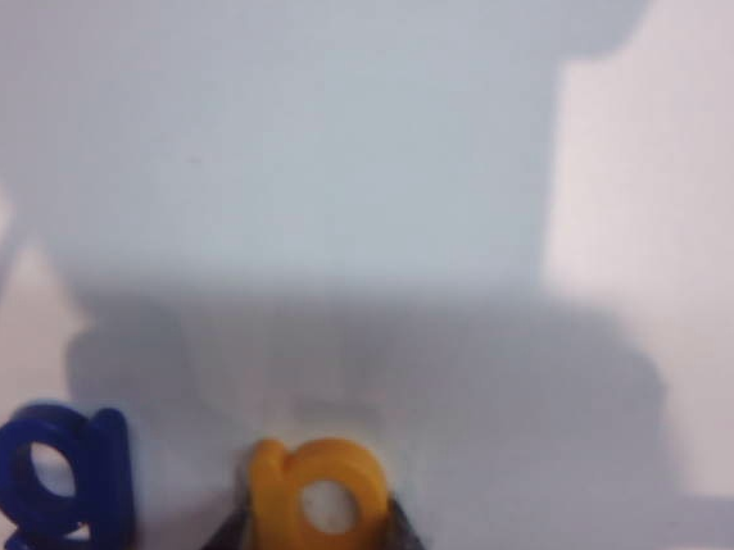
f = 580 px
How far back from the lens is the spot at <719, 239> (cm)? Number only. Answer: 8.1
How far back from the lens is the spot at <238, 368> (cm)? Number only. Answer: 9.2
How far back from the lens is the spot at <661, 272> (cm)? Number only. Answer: 8.3
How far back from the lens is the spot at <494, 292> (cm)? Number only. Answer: 8.6
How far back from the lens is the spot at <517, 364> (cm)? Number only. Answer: 8.9
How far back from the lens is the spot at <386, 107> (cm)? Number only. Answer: 8.0
